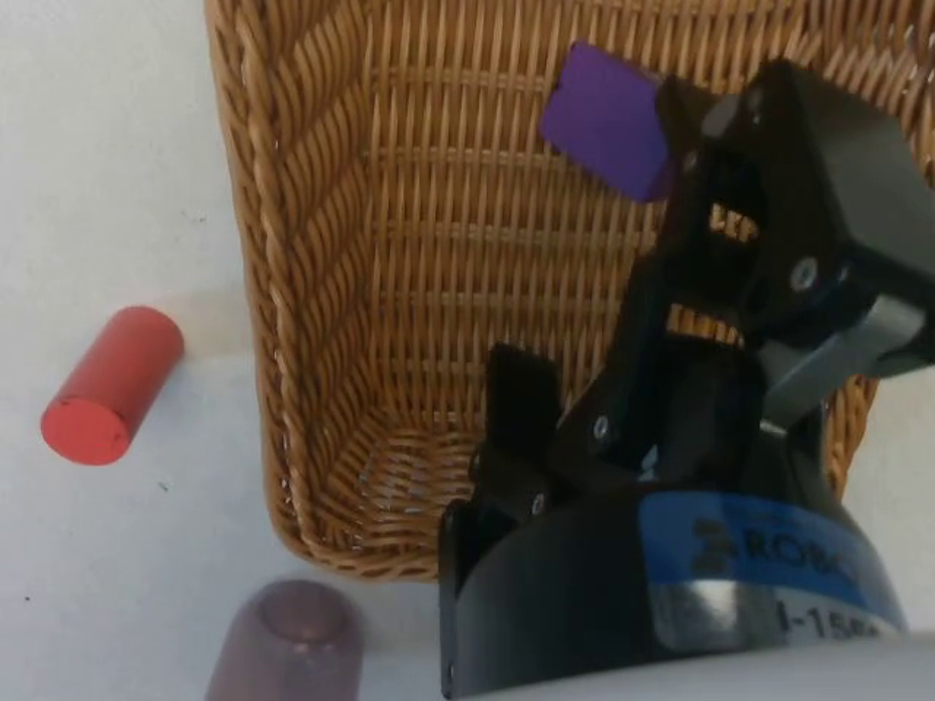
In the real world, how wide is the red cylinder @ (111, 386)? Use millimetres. 28mm
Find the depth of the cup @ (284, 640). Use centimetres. 40cm
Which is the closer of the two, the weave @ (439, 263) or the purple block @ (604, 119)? the purple block
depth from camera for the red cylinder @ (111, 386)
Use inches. 12in
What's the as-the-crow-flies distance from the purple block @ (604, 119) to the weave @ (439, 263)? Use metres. 0.08m
